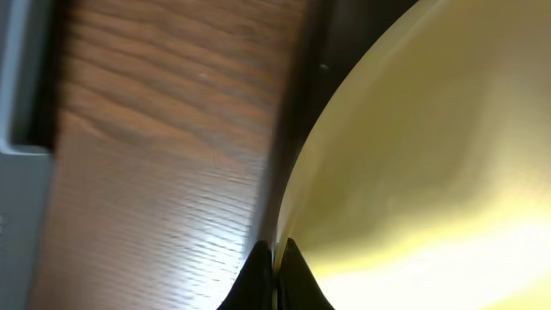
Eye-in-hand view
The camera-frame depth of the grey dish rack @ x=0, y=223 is 6.1 inches.
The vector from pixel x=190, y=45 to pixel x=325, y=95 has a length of 3.2 inches.
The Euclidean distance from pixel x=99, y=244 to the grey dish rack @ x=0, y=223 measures 2.0 inches.
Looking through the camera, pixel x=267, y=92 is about 6.7 inches away.
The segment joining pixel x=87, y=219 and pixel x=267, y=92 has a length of 5.3 inches.
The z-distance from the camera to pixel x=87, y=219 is 7.2 inches.
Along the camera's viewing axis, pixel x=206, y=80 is 6.8 inches out.
